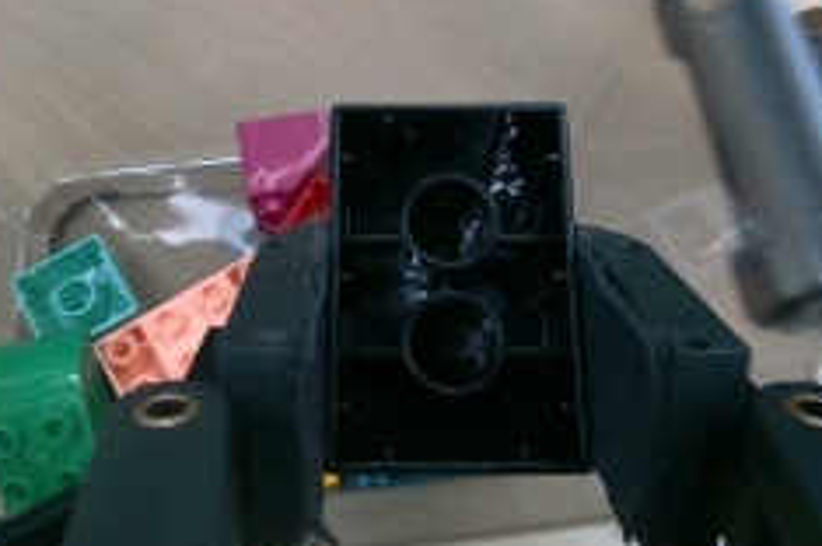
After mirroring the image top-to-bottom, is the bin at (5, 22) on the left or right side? left
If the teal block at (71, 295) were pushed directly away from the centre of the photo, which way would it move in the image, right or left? left
